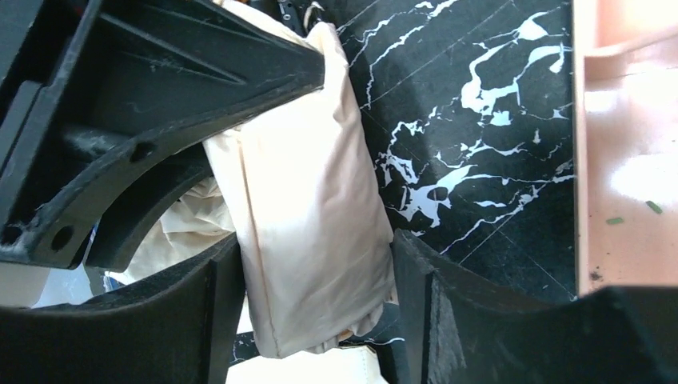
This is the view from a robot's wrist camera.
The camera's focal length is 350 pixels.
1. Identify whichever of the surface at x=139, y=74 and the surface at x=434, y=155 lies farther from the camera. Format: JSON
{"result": "surface at x=434, y=155"}
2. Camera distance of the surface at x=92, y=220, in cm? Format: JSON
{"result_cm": 10.7}
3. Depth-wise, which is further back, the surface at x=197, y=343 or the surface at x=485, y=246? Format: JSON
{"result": "surface at x=485, y=246"}
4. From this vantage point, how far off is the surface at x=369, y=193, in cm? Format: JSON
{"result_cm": 13.6}
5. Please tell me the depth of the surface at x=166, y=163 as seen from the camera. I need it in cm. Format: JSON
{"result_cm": 14.8}
